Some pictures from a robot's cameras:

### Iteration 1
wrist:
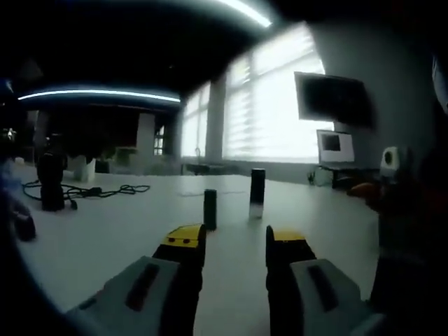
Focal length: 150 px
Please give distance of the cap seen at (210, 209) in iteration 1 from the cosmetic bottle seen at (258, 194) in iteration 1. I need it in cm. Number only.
13.4


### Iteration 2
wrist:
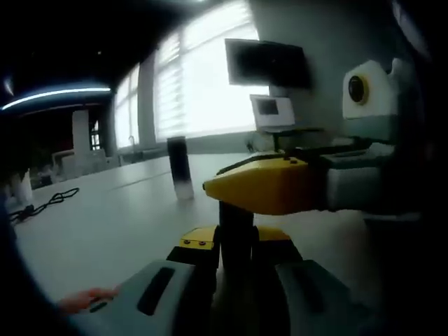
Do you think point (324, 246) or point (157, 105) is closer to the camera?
point (324, 246)


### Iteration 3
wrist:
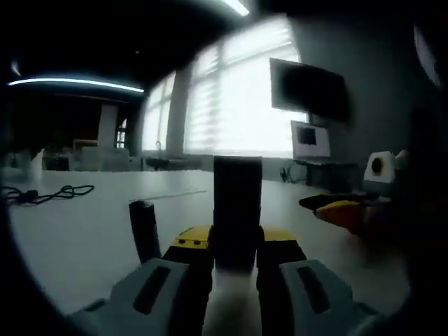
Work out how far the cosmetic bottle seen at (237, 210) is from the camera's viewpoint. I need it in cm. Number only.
9.6

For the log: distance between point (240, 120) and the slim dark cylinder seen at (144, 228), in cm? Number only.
153.8

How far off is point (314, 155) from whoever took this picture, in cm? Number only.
86.4

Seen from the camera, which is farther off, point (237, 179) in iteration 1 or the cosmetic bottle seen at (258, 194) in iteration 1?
point (237, 179) in iteration 1

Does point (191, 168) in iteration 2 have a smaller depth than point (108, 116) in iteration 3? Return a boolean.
true

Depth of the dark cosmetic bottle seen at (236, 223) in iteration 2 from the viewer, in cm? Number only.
10.1

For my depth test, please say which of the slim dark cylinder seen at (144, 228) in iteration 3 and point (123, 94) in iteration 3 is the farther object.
point (123, 94) in iteration 3

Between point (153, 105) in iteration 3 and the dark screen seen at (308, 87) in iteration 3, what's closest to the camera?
dark screen seen at (308, 87) in iteration 3

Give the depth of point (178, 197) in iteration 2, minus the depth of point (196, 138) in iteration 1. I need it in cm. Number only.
-307.8

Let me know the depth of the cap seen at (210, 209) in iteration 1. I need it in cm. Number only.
27.4

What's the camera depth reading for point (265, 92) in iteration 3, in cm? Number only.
135.2

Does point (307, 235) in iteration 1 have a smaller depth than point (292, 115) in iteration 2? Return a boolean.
true

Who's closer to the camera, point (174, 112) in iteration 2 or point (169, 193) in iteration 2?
point (169, 193) in iteration 2

